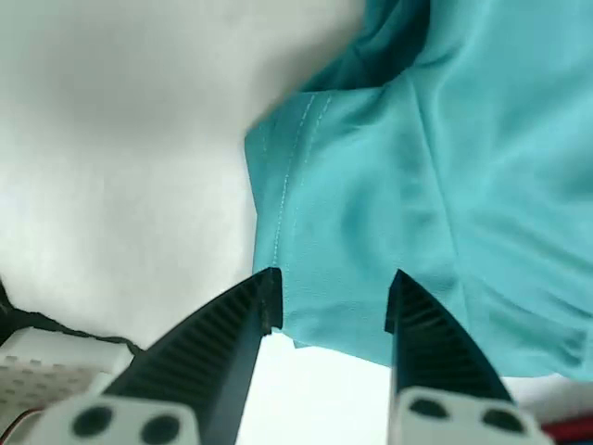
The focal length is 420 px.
1. depth of the point at (476, 309) relative to the point at (449, 161), how much more
Give it in centimetres. Round it.
3
2. How far off is the point at (119, 225) from whoever took this picture? Give it in centimetres. Round it.
18
3. The point at (84, 391): less than 10cm from camera?
no
